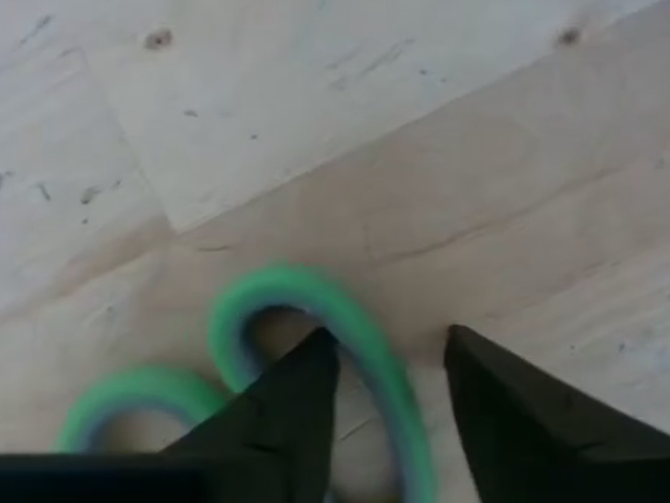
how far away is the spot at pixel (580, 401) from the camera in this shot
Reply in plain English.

From the viewpoint of this photo, the spot at pixel (580, 401) is 6.9 centimetres away.

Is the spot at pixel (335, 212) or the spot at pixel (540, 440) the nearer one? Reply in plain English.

Between the spot at pixel (335, 212) and the spot at pixel (540, 440), the lens is nearest to the spot at pixel (540, 440).

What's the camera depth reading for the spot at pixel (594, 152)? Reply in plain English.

Seen from the camera, the spot at pixel (594, 152) lies at a depth of 9.6 centimetres.

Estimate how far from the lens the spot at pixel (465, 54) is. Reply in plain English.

Relative to the camera, the spot at pixel (465, 54) sits at a depth of 9.5 centimetres.

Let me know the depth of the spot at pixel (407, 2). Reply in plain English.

The spot at pixel (407, 2) appears at a camera distance of 9.4 centimetres.

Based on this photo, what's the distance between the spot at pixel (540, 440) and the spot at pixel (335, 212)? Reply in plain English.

distance from the spot at pixel (540, 440) to the spot at pixel (335, 212) is roughly 5.5 centimetres

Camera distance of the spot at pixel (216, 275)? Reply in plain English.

From where the picture was taken, the spot at pixel (216, 275) is about 10.0 centimetres away.

